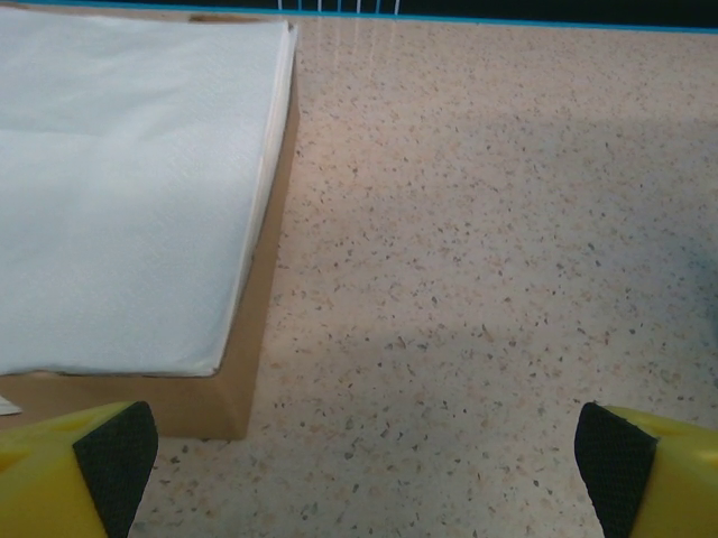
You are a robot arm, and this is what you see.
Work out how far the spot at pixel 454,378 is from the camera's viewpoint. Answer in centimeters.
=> 18.3cm from the camera.
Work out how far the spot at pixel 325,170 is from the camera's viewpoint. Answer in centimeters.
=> 25.7cm.
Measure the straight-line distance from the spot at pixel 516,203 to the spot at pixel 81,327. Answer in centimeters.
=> Around 22.1cm.
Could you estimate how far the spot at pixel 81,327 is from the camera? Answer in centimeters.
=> Depth: 12.0cm.
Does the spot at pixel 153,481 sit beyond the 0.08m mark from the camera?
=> yes
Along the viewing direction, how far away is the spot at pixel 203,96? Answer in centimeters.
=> 18.9cm or so.
